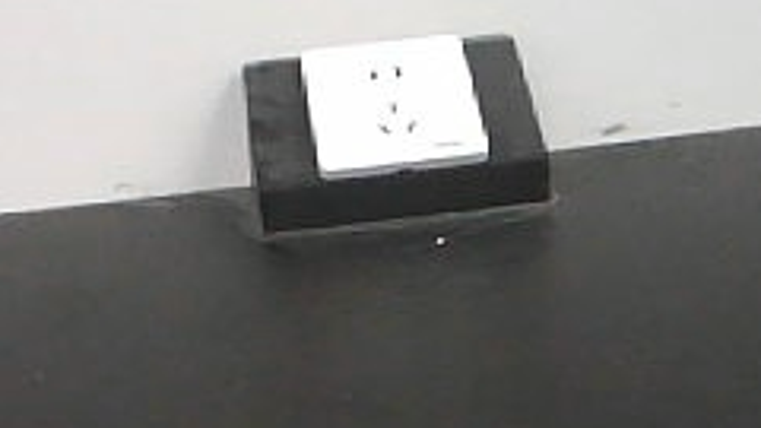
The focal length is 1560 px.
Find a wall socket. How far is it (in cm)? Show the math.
Pixel: (397, 99)
Opposite edges: (310, 116), (477, 96)
Size in pixels = √((477 − 310)² + (116 − 96)²) = 168 px
Actual size ≈ 8.6 cm
Depth = focal length × actual size / size in pixels = 1560 × 8.6 / 168 = 79.9 cm
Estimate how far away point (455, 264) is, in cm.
71.2
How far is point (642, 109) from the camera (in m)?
0.86
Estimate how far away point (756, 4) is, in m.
0.84
